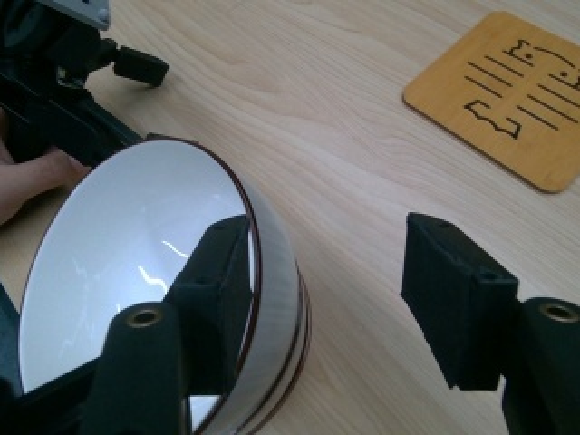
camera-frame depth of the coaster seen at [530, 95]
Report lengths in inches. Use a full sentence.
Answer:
The camera is separated from the coaster seen at [530, 95] by 12.1 in.
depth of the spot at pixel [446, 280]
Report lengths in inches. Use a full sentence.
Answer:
The camera is separated from the spot at pixel [446, 280] by 3.2 in.
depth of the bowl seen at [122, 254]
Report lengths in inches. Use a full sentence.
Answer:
The camera is separated from the bowl seen at [122, 254] by 7.7 in.
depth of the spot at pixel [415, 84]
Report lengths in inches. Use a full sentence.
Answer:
The camera is separated from the spot at pixel [415, 84] by 12.7 in.
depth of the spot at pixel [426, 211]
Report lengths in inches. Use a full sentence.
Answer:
The camera is separated from the spot at pixel [426, 211] by 10.9 in.
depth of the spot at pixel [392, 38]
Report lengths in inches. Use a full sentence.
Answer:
The camera is separated from the spot at pixel [392, 38] by 13.9 in.
